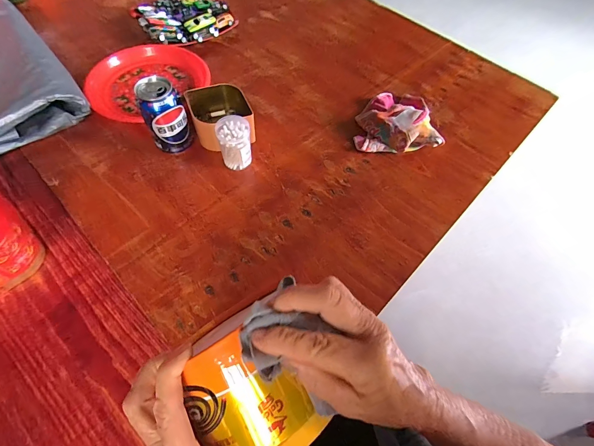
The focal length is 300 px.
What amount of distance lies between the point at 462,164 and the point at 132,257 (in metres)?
0.58

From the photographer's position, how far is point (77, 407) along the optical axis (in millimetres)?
347

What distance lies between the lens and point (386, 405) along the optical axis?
0.20 meters

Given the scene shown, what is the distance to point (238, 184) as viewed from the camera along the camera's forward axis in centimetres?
50.9

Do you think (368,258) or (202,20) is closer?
(368,258)

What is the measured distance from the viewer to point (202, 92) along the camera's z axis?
0.55 meters

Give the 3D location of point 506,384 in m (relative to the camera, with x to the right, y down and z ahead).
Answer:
(0.654, 0.503, 0.939)

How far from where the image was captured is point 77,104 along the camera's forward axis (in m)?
0.53

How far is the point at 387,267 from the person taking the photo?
449 millimetres

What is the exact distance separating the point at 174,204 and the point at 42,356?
24.9 centimetres

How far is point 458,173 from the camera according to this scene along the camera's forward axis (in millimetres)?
545

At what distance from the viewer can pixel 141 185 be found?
49.4cm

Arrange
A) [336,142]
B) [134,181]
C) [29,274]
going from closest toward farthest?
[29,274] → [134,181] → [336,142]

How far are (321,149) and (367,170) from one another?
93 mm

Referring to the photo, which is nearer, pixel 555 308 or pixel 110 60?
pixel 110 60

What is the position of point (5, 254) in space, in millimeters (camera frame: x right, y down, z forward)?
(-353, 38, 366)

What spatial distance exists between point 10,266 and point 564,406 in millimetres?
1340

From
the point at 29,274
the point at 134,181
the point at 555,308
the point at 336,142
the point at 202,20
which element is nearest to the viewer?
the point at 29,274

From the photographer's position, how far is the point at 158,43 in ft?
2.06

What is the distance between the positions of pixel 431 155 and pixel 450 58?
1.051 ft

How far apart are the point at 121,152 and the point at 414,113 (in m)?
0.52

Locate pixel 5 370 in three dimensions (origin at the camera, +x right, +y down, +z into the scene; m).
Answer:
(-0.347, 0.175, 0.359)

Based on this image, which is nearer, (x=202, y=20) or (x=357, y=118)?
(x=357, y=118)
